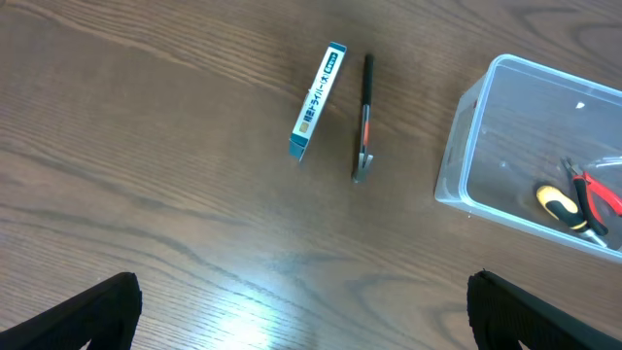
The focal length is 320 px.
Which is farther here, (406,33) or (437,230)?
(406,33)

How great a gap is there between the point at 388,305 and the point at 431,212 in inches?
5.40

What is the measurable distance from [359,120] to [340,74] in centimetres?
7.2

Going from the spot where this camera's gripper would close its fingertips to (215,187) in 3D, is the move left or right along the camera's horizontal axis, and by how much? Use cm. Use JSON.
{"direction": "left", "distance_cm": 12.9}

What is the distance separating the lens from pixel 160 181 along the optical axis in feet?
1.369

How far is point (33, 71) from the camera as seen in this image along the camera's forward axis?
43.0cm

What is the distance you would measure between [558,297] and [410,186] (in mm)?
249

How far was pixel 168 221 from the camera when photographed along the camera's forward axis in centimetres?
41.0

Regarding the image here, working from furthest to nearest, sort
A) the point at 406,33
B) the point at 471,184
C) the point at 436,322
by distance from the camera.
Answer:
the point at 406,33, the point at 471,184, the point at 436,322

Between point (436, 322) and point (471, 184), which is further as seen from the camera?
point (471, 184)

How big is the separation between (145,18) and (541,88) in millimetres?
548

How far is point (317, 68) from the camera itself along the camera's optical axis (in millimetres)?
453

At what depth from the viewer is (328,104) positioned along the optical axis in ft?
1.461

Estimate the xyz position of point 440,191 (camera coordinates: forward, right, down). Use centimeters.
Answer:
(42.1, 17.1, 2.1)

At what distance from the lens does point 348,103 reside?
447 millimetres

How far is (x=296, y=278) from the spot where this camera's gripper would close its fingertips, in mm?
329

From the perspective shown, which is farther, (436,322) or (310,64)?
(310,64)

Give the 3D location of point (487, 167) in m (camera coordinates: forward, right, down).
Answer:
(0.443, 0.246, -0.011)

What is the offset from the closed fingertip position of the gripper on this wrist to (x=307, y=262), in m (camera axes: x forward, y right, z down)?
(0.317, -0.006, 0.079)

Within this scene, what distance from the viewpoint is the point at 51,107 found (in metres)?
0.424

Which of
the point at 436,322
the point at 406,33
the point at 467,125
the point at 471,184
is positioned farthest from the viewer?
the point at 406,33

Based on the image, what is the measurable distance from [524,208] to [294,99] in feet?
1.165

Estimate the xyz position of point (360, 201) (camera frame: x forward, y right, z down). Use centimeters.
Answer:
(42.7, 6.3, 3.5)

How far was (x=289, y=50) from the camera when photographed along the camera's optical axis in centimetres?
45.5

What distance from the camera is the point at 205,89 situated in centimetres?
43.9

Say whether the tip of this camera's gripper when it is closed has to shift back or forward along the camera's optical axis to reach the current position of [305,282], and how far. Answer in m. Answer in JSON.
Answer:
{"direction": "forward", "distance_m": 0.313}

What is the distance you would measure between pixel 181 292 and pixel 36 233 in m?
0.200
